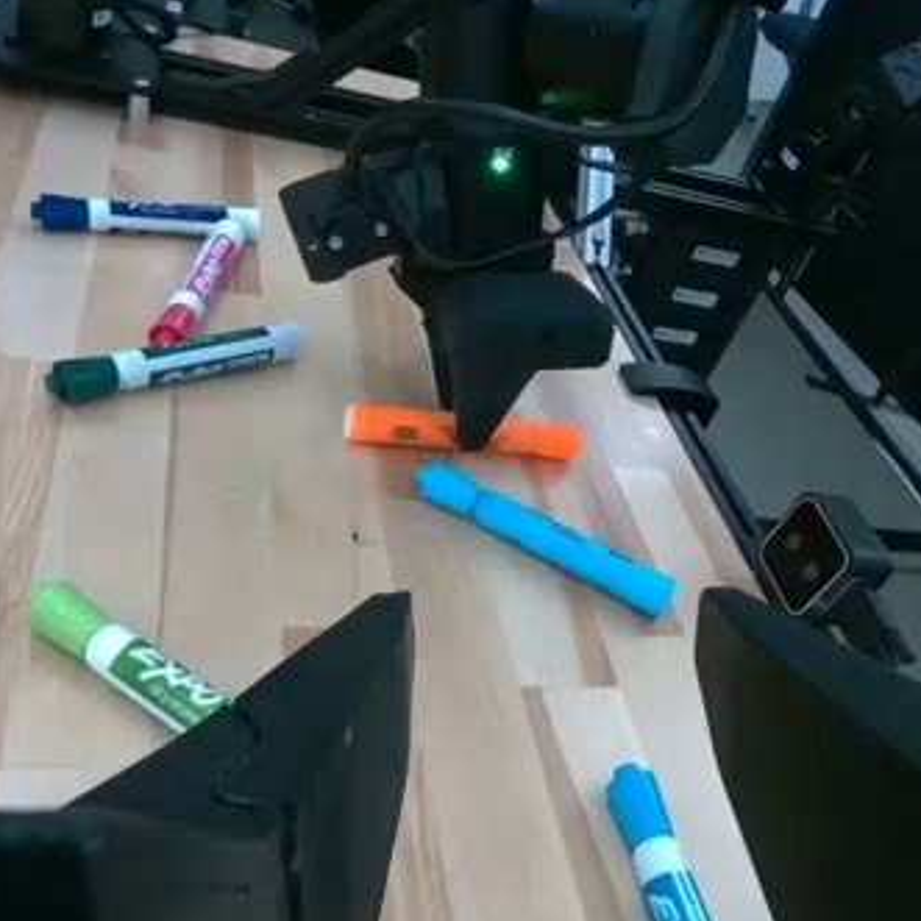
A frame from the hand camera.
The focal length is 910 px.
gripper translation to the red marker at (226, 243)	left: 6 inches, up: 0 inches, forward: 16 inches
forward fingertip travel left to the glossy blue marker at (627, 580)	10 inches
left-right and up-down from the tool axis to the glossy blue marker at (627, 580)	right: 2 inches, down: 5 inches
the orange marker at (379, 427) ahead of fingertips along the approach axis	12 inches
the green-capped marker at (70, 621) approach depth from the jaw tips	6 inches
